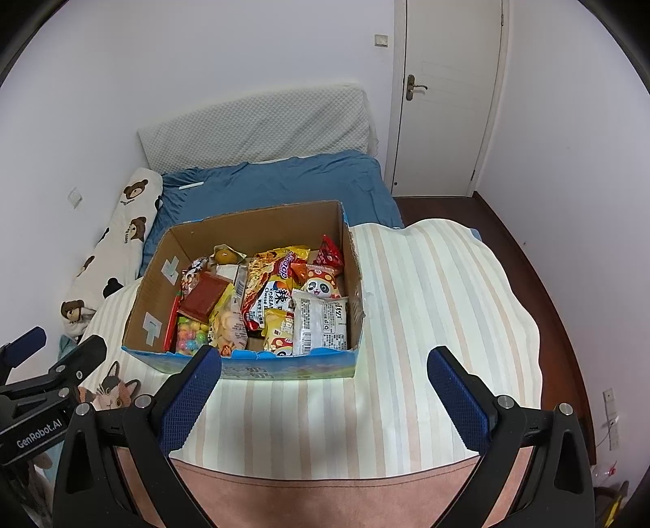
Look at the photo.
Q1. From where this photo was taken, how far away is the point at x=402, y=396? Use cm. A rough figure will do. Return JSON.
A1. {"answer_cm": 35}

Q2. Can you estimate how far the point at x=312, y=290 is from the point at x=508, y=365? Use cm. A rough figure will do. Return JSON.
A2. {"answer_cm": 38}

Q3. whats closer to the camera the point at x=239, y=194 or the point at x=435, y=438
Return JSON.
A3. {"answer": "point at x=435, y=438"}

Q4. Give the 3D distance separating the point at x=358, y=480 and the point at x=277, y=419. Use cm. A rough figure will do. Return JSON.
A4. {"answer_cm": 16}

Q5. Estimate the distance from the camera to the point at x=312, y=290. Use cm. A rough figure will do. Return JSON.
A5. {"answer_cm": 43}

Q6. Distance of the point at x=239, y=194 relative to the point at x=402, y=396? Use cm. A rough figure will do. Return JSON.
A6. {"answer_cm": 154}

